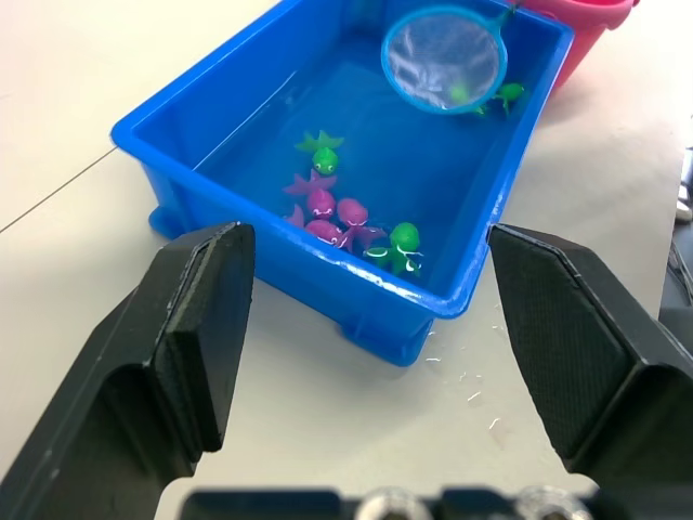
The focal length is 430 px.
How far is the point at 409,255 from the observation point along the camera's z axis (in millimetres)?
276

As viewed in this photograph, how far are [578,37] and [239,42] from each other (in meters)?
0.27

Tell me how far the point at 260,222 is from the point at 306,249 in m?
0.03

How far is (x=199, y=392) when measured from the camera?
0.06m

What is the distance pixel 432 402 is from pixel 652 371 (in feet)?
0.66

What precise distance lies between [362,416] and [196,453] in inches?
7.10

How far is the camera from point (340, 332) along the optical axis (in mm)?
258

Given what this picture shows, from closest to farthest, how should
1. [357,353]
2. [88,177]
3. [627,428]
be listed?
[627,428], [357,353], [88,177]

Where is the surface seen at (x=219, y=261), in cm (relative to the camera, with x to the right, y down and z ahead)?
(-2.1, 0.1, 7.2)

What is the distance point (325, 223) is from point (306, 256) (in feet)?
0.24

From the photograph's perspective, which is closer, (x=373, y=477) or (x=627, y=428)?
(x=627, y=428)

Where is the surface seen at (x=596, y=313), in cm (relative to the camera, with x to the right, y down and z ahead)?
(3.7, 0.8, 6.3)

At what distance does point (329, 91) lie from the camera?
35.5cm

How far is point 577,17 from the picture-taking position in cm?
32.9

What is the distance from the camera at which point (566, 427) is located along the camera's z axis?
70mm

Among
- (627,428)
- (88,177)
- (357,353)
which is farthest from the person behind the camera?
(88,177)

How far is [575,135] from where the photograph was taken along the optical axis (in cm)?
40.4

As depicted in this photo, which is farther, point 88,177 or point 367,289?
point 88,177

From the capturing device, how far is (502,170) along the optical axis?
9.35 inches

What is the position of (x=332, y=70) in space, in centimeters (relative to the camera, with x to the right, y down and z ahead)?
(-1.0, -15.6, 36.0)

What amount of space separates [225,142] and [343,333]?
14.9 cm

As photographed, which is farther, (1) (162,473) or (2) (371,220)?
(2) (371,220)

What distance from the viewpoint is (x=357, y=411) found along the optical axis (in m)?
0.24
